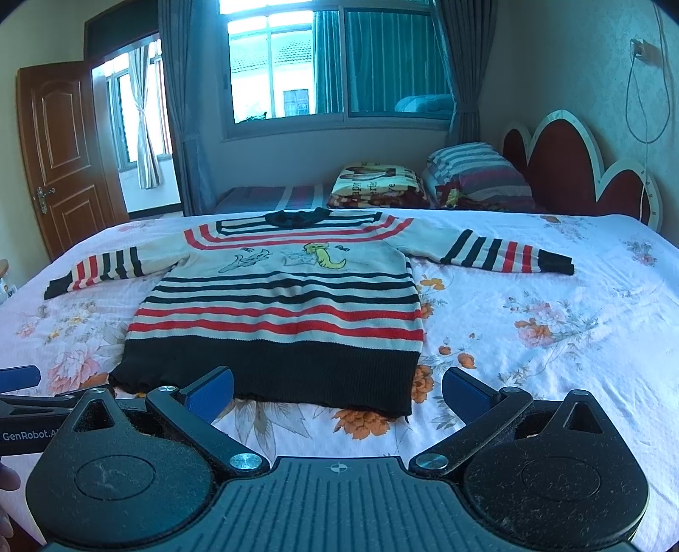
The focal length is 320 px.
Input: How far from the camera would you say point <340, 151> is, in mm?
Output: 2007 millimetres
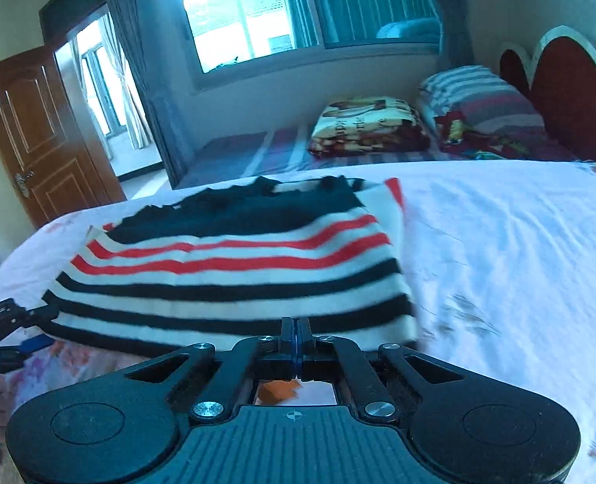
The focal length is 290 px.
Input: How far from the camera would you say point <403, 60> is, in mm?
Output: 1450 millimetres
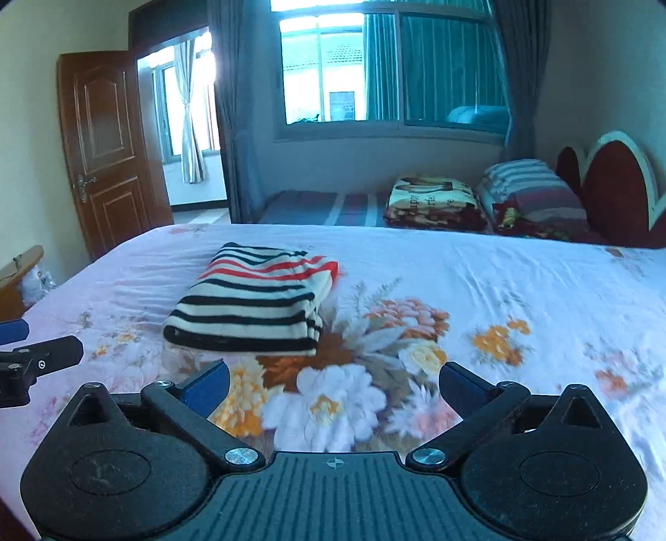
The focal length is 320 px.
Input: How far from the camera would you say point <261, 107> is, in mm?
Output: 1946 millimetres
